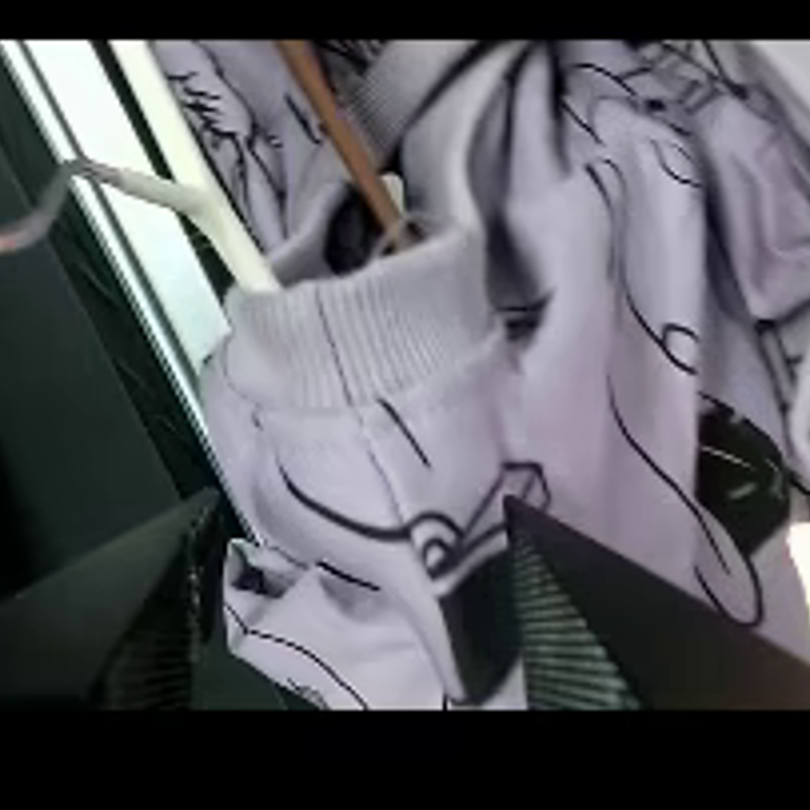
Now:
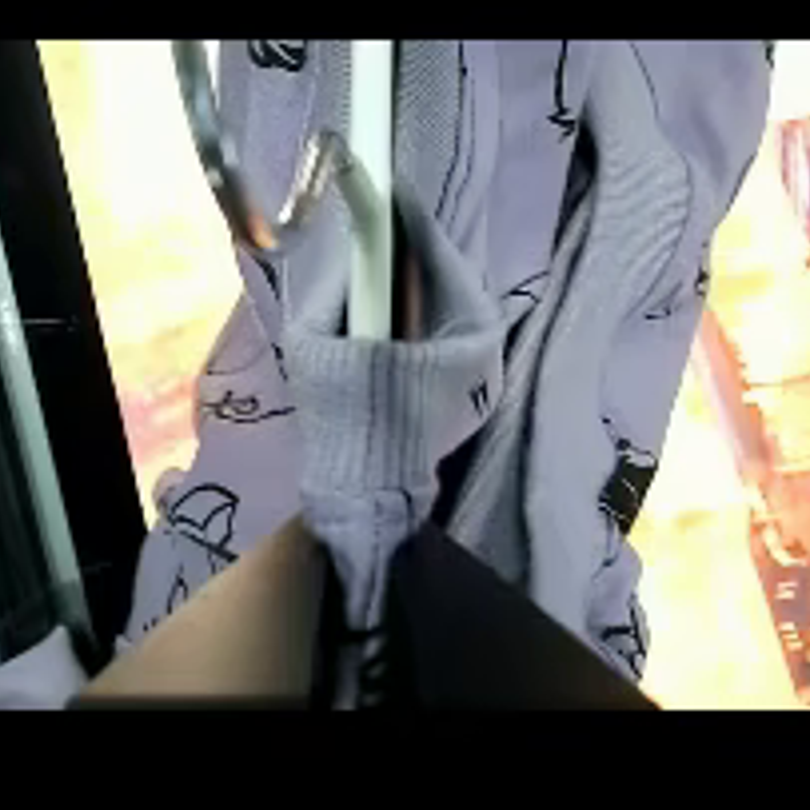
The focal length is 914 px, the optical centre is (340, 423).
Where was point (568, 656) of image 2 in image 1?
on the gripper
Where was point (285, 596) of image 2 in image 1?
on the gripper
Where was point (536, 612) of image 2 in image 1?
on the gripper
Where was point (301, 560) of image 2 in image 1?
on the gripper
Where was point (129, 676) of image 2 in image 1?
moved
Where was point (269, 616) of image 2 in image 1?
on the gripper
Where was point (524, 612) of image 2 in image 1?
on the gripper
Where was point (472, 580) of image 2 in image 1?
on the gripper
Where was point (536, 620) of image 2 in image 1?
on the gripper
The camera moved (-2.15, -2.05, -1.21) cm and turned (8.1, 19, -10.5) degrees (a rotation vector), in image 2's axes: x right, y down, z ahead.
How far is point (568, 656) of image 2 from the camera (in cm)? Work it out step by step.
In image 1: it moves with the camera, so can't triangulate
Estimated depth ≈ 10.6 cm
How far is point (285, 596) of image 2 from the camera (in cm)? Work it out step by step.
In image 1: it moves with the camera, so can't triangulate
Estimated depth ≈ 12.0 cm
